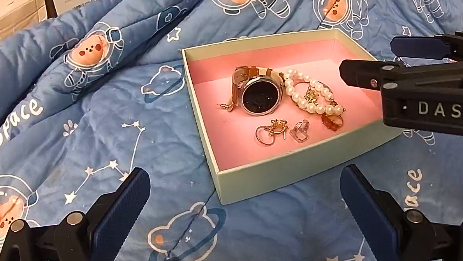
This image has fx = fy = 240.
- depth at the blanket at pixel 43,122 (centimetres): 17.4
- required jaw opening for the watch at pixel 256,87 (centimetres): 4.9
